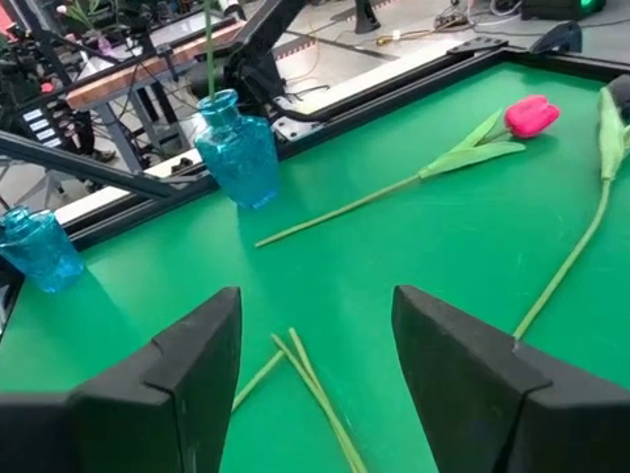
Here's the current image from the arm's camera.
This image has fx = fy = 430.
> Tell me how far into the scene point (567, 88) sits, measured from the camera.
Approximately 51.3 cm.
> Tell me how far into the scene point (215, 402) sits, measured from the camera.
Approximately 8.1 cm.
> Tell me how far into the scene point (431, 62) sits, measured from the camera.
Approximately 65.9 cm.
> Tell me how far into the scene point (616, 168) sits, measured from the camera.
Approximately 36.8 cm.
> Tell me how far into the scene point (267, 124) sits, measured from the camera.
Approximately 46.1 cm.
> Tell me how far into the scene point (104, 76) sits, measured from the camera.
Approximately 163.5 cm.
